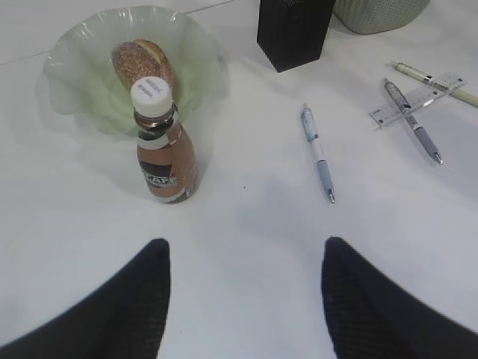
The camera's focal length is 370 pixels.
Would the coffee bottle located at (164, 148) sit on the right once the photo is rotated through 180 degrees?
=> Yes.
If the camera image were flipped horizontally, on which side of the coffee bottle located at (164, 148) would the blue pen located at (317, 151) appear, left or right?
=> Left.
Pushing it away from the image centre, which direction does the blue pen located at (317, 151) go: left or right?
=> Right.
